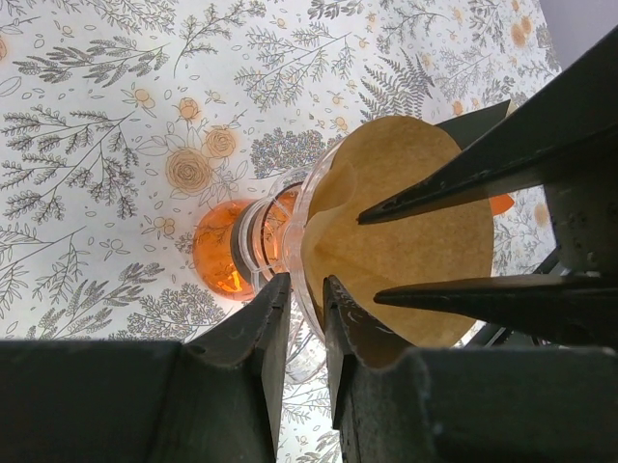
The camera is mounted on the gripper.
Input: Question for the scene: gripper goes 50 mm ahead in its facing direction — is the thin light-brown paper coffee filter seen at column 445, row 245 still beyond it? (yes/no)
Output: no
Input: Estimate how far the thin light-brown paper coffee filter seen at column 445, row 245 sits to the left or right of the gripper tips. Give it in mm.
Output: 69 mm right
